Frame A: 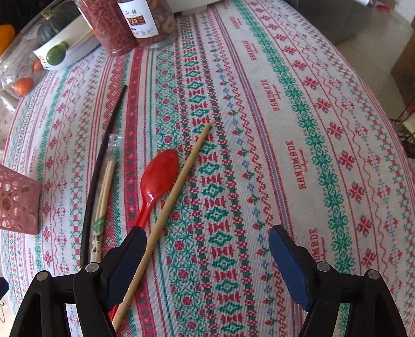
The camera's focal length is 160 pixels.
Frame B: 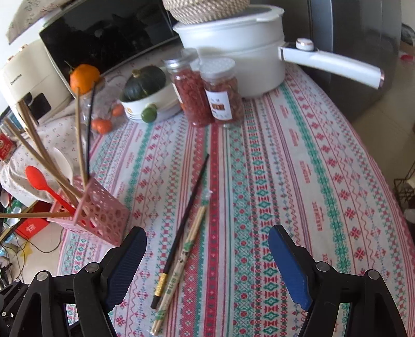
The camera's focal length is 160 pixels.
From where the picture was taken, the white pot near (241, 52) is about 28.4 centimeters away.
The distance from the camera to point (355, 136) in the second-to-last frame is 13.5 centimeters.
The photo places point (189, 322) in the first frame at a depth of 11.2 centimeters.
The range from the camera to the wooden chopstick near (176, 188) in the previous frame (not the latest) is 14.2 centimeters.
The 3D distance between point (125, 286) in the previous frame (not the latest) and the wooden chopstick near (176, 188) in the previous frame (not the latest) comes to 8.2 centimeters.
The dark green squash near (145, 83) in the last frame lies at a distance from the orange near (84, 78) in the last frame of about 15.8 centimeters.
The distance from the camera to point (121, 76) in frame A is 19.7 centimeters.
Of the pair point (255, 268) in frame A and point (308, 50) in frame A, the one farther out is point (308, 50) in frame A.
